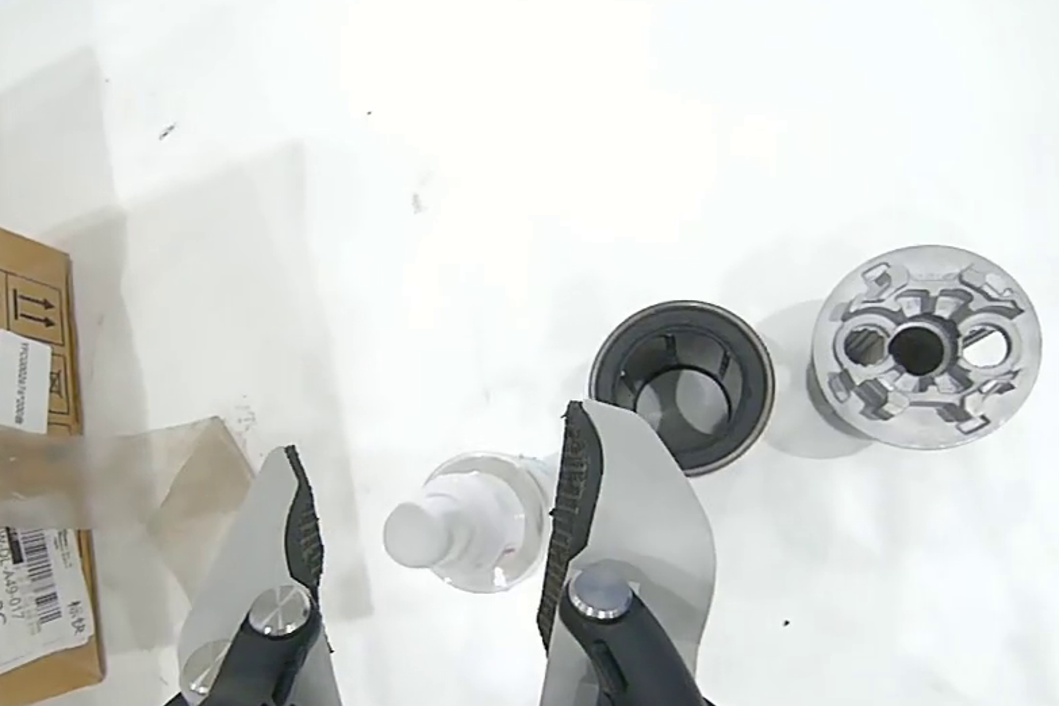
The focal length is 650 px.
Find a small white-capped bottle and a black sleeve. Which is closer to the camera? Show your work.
Small white-capped bottle: pixel (468, 534), depth ≈ 15.2 cm
Black sleeve: pixel (682, 383), depth ≈ 24.4 cm
Compare the depths: 15.2 < 24.4
Closer to the camera: small white-capped bottle
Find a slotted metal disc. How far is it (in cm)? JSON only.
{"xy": [929, 349], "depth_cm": 18.2}
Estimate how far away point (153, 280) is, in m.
0.335
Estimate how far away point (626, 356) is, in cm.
19.1
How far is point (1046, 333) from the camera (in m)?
0.214
